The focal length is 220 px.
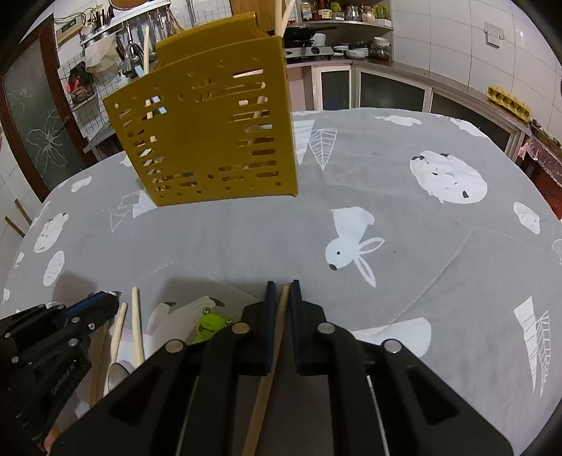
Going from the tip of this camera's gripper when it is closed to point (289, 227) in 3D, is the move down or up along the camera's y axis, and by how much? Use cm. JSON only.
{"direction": "up", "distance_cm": 3.9}

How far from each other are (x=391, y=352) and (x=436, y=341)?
64 mm

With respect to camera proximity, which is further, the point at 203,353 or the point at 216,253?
the point at 216,253

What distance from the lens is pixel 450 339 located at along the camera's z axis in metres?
0.088

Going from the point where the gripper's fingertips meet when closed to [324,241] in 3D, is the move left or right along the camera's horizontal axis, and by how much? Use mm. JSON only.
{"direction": "right", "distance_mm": 29}

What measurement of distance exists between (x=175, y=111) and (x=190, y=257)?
0.365 ft

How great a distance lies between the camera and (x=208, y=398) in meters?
0.043

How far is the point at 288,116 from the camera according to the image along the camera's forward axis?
13.6 cm

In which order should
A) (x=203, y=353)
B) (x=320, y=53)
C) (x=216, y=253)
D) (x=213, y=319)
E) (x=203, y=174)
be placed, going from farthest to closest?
(x=320, y=53) → (x=203, y=174) → (x=216, y=253) → (x=213, y=319) → (x=203, y=353)

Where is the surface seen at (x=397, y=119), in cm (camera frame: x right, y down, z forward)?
(17.6, -16.7, 26.2)

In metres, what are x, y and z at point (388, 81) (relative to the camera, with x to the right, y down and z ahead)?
(0.608, -0.848, 0.901)

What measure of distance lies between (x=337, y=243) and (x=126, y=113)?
196mm

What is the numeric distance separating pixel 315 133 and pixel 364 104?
1278mm

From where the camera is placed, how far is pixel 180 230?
17.3 centimetres

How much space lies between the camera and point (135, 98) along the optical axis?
115 millimetres

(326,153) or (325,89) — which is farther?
(325,89)

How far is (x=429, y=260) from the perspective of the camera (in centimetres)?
12.6

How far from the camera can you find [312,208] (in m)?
0.171

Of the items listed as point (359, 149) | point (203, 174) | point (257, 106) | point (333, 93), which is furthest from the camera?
point (333, 93)

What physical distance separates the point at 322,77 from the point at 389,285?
1.291 metres

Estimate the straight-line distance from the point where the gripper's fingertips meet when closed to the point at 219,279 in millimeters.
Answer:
44

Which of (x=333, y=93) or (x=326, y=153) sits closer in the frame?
(x=326, y=153)

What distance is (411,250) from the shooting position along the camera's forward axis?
0.133 m

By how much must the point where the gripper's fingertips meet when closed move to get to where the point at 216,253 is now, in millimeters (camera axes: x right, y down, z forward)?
(-49, -19, 24)

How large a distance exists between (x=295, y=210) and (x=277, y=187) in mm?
28

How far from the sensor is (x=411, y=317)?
4.10 inches

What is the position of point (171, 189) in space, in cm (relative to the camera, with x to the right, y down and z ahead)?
(-10.6, -3.9, 18.7)
